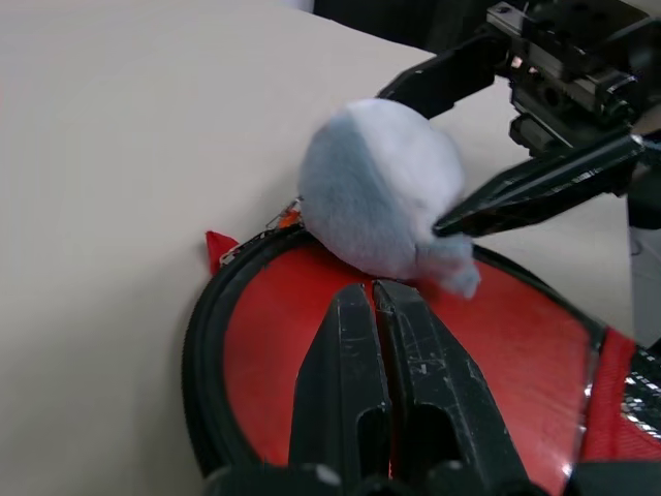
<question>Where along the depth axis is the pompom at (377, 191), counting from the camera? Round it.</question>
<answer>6 inches</answer>
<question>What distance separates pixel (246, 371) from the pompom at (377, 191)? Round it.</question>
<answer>3 inches</answer>
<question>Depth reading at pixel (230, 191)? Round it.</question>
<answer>9 inches</answer>
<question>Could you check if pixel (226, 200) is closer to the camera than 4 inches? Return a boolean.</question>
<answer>false</answer>
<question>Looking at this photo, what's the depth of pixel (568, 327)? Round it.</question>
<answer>7 inches</answer>
